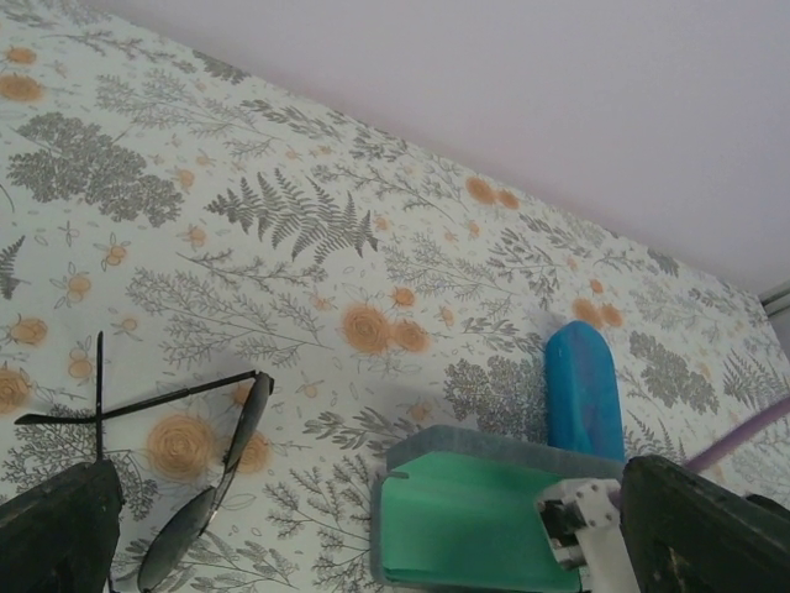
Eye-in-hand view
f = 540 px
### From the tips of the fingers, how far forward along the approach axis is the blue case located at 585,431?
Roughly 0.275 meters.

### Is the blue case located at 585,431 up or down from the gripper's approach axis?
Down.

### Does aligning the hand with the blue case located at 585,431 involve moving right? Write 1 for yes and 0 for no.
1

